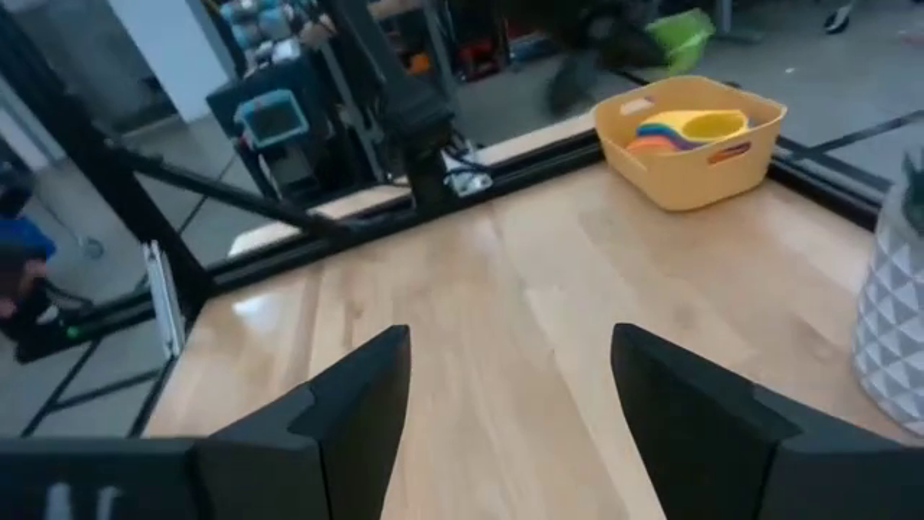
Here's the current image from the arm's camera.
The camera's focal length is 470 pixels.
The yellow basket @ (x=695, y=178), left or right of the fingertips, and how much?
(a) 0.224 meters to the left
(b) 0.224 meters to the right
b
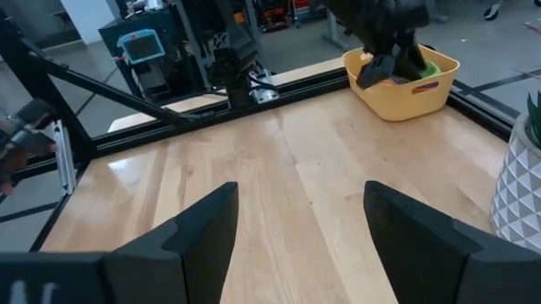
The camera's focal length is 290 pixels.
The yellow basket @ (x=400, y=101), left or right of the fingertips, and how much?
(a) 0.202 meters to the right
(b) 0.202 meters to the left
a
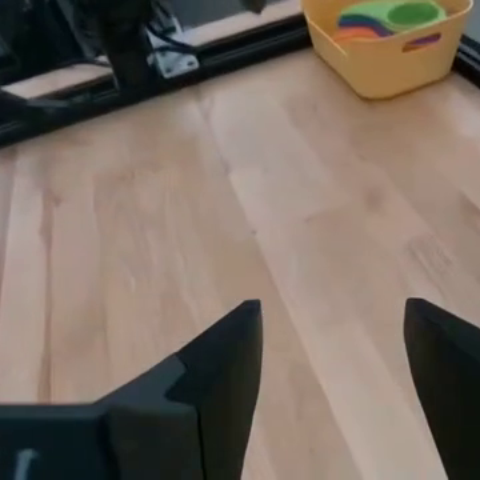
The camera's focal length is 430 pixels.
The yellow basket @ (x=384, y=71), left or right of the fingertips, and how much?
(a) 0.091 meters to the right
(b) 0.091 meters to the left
a
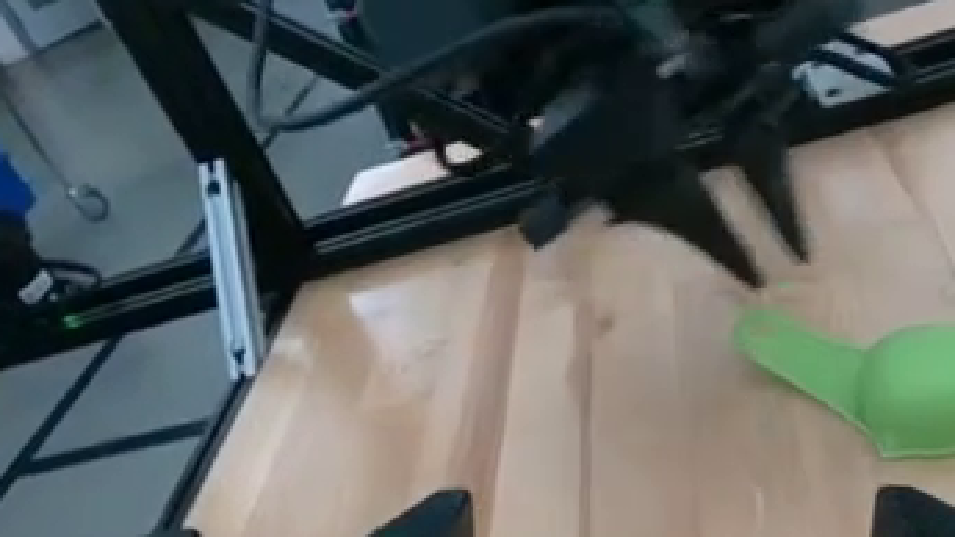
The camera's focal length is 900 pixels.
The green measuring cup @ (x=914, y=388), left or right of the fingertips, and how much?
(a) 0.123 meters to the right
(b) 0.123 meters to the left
a
